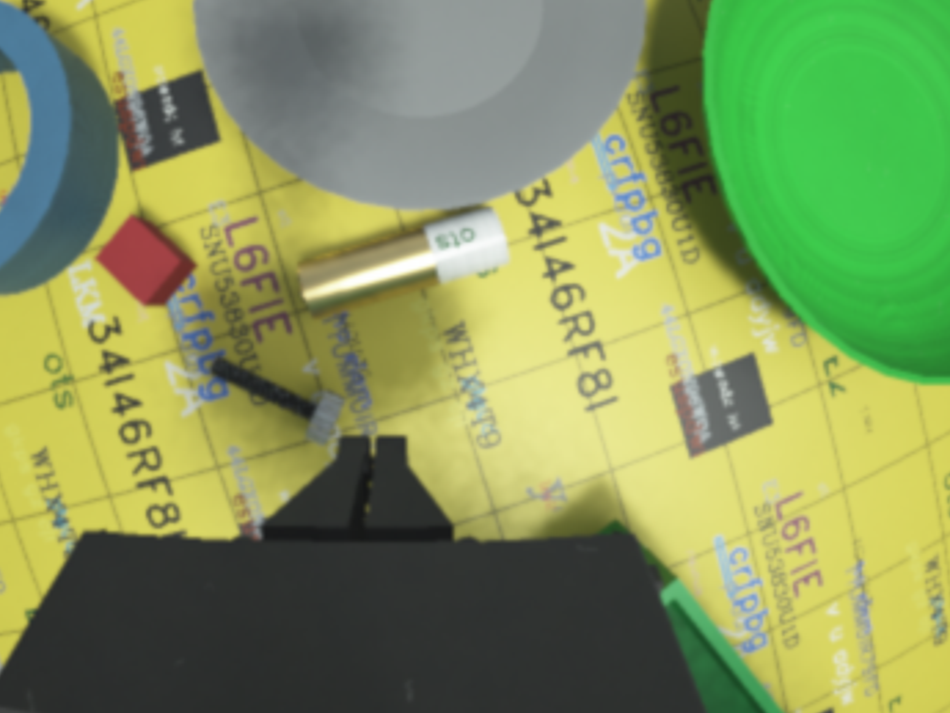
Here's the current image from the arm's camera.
Please say if the block at [147, 262] is on the left or right of the tool.
[A] left
[B] right
=> [A] left
From the tips of the fingers, how far forward along the approach axis is the block at [147, 262]?
[A] 6.1 centimetres
[B] 14.8 centimetres
[C] 23.2 centimetres
[D] 9.5 centimetres
=> [D] 9.5 centimetres
How far does the TCP still need to travel forward to reach the level of the bolt?
[A] 9.0 centimetres
[B] 4.3 centimetres
=> [A] 9.0 centimetres
In image terms, is the plate at [419, 4] left of the end effector?
[A] Yes
[B] No
=> [B] No
gripper pushed 10 centimetres where it points... still short of the plate at [419, 4]?
[A] Yes
[B] No
=> [A] Yes
How far does the battery sit to either side of the jaws?
=> 0.5 centimetres right
Is the arm lined up on the spot at [414, 265], give or take 4 centimetres?
[A] Yes
[B] No
=> [A] Yes
